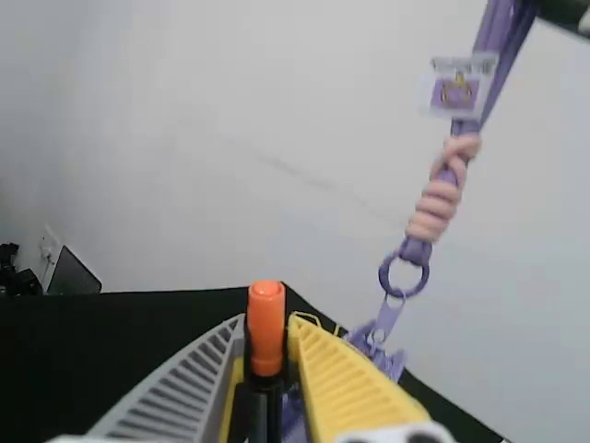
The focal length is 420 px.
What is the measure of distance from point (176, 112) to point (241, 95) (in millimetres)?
234

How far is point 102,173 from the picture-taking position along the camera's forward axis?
132.2 centimetres

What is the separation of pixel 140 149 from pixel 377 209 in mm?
759

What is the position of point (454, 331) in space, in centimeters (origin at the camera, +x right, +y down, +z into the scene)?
(27.3, 18.6, 68.0)

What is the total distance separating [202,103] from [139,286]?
52.7 cm

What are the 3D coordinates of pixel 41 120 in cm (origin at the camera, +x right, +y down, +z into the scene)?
(-85.4, -33.6, 147.5)

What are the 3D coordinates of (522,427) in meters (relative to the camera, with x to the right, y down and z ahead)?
(0.347, 0.309, 0.613)

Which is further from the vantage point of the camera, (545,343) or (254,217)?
(254,217)

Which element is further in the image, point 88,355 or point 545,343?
point 545,343

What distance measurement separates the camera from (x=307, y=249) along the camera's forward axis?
0.843m

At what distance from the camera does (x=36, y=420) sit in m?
0.351

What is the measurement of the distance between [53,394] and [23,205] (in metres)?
1.410

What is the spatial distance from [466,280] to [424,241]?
483 millimetres

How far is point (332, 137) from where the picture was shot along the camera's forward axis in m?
0.825

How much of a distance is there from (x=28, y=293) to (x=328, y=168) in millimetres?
1246

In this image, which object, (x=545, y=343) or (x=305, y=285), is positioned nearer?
(x=545, y=343)

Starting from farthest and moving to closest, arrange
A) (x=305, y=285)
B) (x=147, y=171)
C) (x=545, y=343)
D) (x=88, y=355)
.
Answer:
1. (x=147, y=171)
2. (x=305, y=285)
3. (x=545, y=343)
4. (x=88, y=355)

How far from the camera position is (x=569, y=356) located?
23.16 inches

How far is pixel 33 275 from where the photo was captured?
5.007ft

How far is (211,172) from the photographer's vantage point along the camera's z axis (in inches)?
40.37

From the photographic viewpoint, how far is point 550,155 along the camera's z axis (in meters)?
0.623

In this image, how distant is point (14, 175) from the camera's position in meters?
1.506

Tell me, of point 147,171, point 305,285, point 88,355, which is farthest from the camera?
point 147,171
